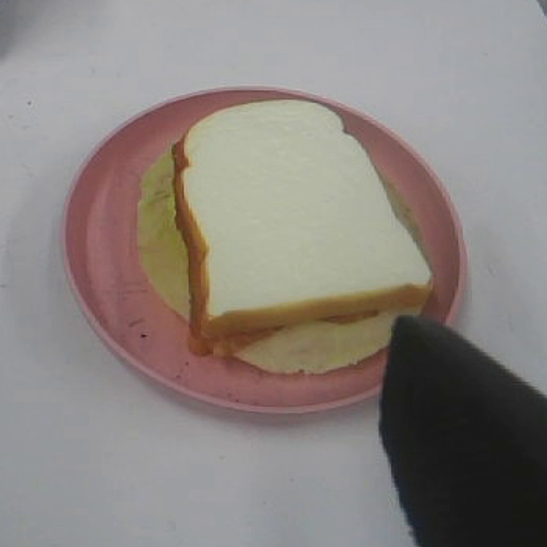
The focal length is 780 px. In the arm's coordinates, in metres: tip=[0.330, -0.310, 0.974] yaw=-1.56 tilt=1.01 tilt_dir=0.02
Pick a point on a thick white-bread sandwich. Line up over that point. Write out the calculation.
Thick white-bread sandwich: at (296, 218)
Where the gripper would land: below the image
Offset right in the image ≈ 0.068 m
Offset up in the image ≈ 0.160 m
Image right, in the arm's axes = (cos(yaw), sin(yaw)) = (cos(-1.56), sin(-1.56)) = (0.011, -1.000)
Image up, in the arm's axes = (-sin(yaw), cos(yaw)) = (1.000, 0.011)
Move = offset right · image right + offset up · image up = 0.068 · (0.011, -1.000) + 0.160 · (1.000, 0.011) = (0.161, -0.066) m
Goal = tip + move = (0.330, -0.310) + (0.161, -0.066) = (0.491, -0.376) m
Length of the move = √(0.161² + (-0.066)²) = 0.174 m
Lined up before moving (within 0.02 m)? 0.174 ≥ 0.02, so no
